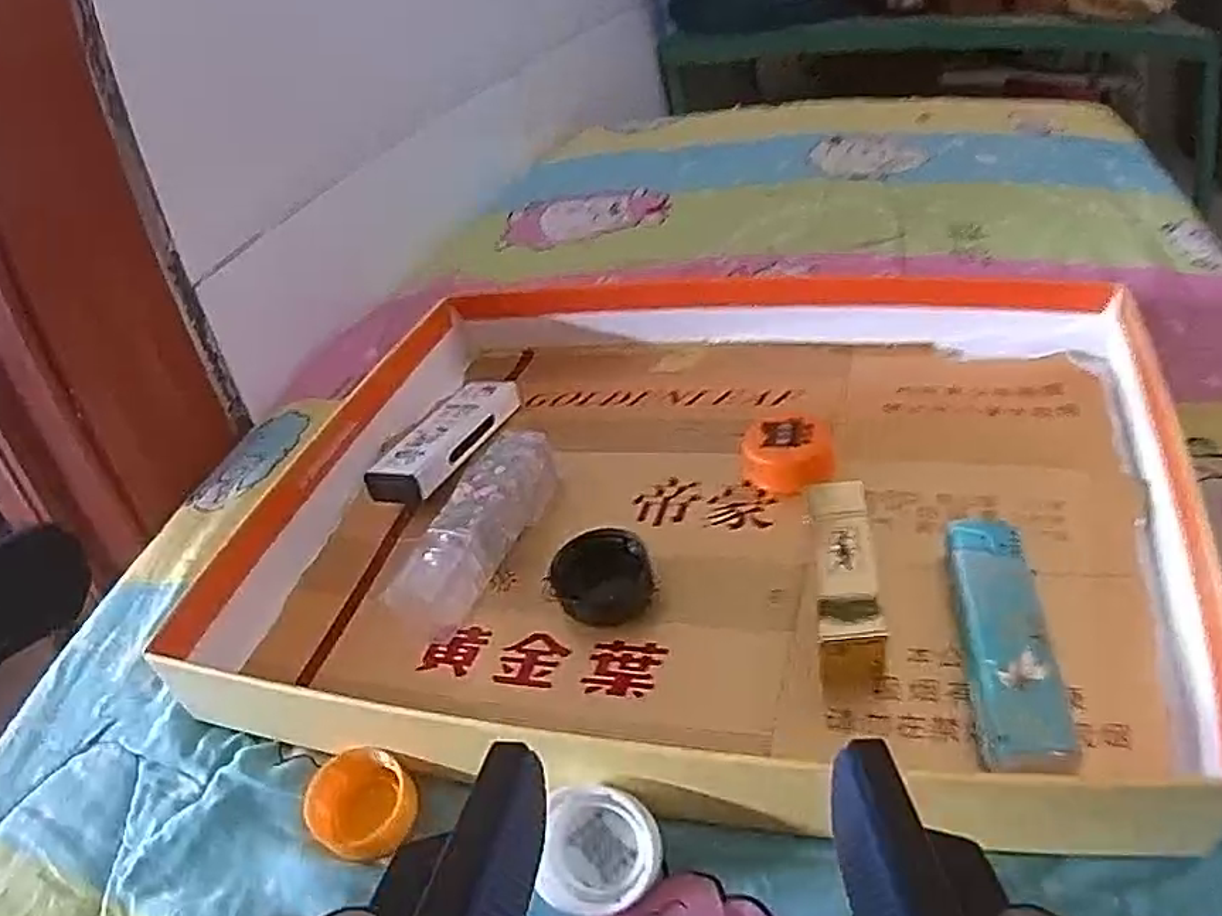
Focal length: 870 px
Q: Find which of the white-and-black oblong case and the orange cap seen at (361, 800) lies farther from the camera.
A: the white-and-black oblong case
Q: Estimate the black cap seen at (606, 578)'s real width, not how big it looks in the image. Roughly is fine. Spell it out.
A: three centimetres
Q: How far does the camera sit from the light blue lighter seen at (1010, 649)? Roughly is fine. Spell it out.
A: twenty-one centimetres
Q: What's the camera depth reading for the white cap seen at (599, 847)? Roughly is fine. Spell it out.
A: nineteen centimetres
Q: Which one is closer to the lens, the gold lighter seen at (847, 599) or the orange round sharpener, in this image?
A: the gold lighter
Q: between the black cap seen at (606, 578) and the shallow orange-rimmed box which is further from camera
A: the black cap
